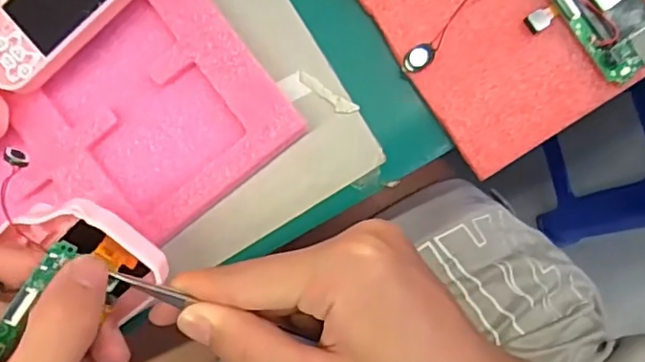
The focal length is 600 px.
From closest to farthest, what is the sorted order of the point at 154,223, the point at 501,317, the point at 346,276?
the point at 346,276
the point at 154,223
the point at 501,317

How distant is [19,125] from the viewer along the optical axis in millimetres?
286

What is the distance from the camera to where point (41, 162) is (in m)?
0.284

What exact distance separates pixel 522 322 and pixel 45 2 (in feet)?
1.110

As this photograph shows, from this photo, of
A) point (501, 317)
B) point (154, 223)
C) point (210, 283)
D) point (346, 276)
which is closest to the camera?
point (346, 276)

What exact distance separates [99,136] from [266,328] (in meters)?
0.127

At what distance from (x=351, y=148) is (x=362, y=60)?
0.043 meters

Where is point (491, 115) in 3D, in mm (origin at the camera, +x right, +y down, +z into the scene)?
(77, -30, 270)

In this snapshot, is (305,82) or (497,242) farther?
(497,242)

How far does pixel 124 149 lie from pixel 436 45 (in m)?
0.155

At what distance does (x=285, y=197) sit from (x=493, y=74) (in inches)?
4.39

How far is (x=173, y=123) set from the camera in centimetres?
28.6

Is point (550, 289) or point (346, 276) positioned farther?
point (550, 289)

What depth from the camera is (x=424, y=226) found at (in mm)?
411

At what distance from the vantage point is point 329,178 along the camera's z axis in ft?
0.923

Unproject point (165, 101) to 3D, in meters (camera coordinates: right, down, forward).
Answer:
(-0.074, -0.037, 0.286)

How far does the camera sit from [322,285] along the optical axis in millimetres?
212

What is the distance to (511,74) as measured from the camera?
26.8cm

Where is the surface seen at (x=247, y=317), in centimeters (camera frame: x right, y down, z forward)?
(-2.8, 5.2, 22.7)

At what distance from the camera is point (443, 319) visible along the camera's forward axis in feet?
0.705

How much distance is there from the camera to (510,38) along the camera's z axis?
0.267 metres

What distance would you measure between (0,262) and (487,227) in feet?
1.055

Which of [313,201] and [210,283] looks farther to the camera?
[313,201]
